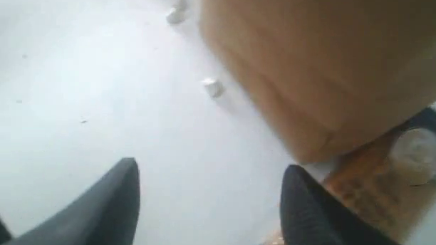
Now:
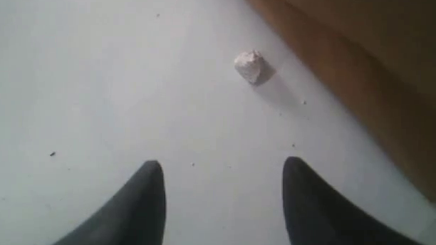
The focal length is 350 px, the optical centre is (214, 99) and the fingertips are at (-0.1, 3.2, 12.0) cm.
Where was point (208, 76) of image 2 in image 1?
[187, 90]
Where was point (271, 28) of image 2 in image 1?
[224, 66]
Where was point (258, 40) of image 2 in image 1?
[216, 72]
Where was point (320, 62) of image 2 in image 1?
[250, 86]
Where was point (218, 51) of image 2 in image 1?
[193, 76]
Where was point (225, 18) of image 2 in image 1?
[198, 57]
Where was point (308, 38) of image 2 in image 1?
[244, 72]
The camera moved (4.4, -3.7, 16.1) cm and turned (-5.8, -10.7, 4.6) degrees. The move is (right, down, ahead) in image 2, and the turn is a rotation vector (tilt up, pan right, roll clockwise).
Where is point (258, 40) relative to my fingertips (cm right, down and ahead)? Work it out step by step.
In image 1: (216, 72)
Lens distortion: small
With the camera's turn undone = (216, 72) rotated by (5.8, 10.7, -4.6) degrees = (279, 32)
Disparity in x = 279 − 258 = 21 px
Pixels from centre = 279 − 214 = 65 px
Depth = (focal length × move right − pixels from centre × move ahead) / disparity = (350 × 4.4 − 65 × 16.1) / 21 = (1540 − 1046.5) / 21 = 493.5 / 21 = 23.5 cm
Right of the camera = (x − centre x) × depth / focal length = (258 − 214) × 23.5 / 350 = 3.0 cm
Down from the camera = (y − centre y) × depth / focal length = (40 − 99) × 23.5 / 350 = -4.0 cm
Offset = (right, down, depth) − fingertips = (3.0, -4.0, 23.5) − (-0.1, 3.2, 12.0) = (3.1, -7.2, 11.5) cm
Would closing now pinch that exact spot? no
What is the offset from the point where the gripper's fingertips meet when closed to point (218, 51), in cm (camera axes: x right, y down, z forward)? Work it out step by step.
In image 1: (193, 76)
Lens distortion: small
With the camera's turn undone = (193, 76) rotated by (5.8, 10.7, -4.6) degrees = (255, 39)
Disparity in x = 255 − 218 = 37 px
Pixels from centre = 255 − 214 = 41 px
Depth = (focal length × move right − pixels from centre × move ahead) / disparity = (350 × 4.4 − 41 × 16.1) / 37 = (1540 − 660.1) / 37 = 879.9 / 37 = 23.8 cm
Right of the camera = (x − centre x) × depth / focal length = (218 − 214) × 23.8 / 350 = 0.3 cm
Down from the camera = (y − centre y) × depth / focal length = (51 − 99) × 23.8 / 350 = -3.3 cm
Offset = (right, down, depth) − fingertips = (0.3, -3.3, 23.8) − (-0.1, 3.2, 12.0) = (0.4, -6.5, 11.8) cm
Would closing now pinch that exact spot? no
